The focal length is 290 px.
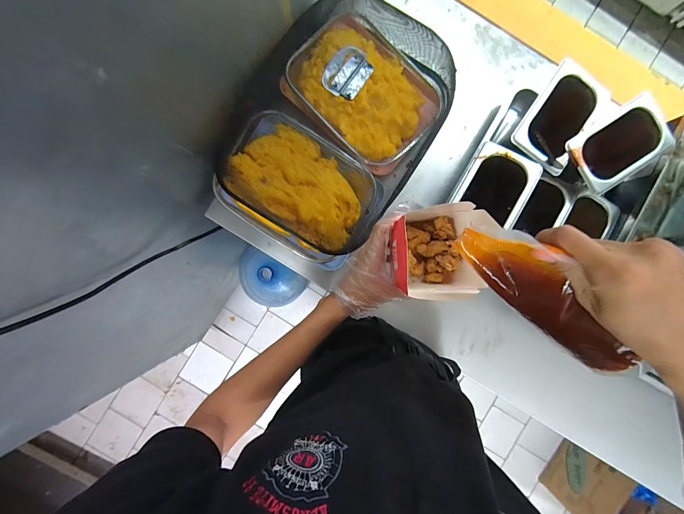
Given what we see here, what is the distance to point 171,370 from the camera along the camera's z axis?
4.909ft

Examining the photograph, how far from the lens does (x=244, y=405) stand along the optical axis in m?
0.399

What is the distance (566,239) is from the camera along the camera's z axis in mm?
228

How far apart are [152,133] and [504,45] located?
0.757m

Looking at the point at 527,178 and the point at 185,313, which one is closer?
the point at 527,178

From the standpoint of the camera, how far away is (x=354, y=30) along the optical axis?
0.615 meters

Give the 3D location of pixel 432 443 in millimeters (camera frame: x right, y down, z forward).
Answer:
(81, 165, 262)

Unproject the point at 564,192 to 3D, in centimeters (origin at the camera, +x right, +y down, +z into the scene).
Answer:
(42.4, -12.2, 56.1)

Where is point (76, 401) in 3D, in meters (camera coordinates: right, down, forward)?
(-0.603, 0.329, 0.671)

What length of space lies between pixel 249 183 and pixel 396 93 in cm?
35.5

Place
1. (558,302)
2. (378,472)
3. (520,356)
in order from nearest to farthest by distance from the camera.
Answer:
(378,472) < (558,302) < (520,356)

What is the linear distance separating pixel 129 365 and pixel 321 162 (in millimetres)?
743

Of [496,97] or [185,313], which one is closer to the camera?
[496,97]

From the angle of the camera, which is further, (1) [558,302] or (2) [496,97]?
(2) [496,97]

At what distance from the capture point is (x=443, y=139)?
0.647 metres

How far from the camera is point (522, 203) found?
0.508 metres

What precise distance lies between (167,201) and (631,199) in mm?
908

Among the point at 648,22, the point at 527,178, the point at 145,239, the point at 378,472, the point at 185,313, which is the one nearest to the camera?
the point at 378,472

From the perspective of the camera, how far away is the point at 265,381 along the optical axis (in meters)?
0.405

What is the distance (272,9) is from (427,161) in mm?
399

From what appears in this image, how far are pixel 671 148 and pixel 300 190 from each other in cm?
68.7

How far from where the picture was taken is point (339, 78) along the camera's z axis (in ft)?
1.488

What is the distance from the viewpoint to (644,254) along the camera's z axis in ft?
0.662
